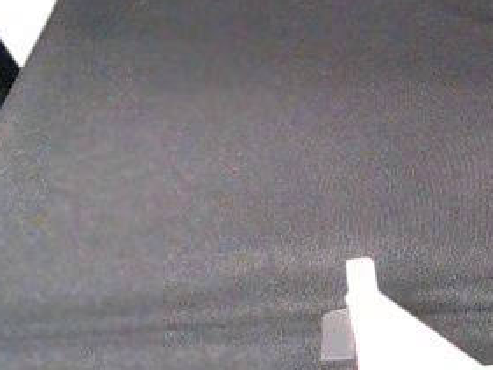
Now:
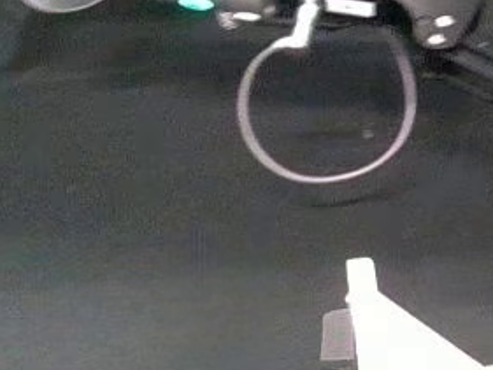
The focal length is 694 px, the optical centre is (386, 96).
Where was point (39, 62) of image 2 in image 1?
out of view
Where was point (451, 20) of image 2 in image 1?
out of view
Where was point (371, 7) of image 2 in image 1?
out of view
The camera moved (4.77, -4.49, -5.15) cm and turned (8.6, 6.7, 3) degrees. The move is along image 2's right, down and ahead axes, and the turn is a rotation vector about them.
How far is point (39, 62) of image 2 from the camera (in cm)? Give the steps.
In image 1: out of view, so can't triangulate
Estimated depth ≈ 44.7 cm
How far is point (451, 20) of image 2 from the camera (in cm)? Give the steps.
In image 1: out of view, so can't triangulate
Estimated depth ≈ 29.2 cm
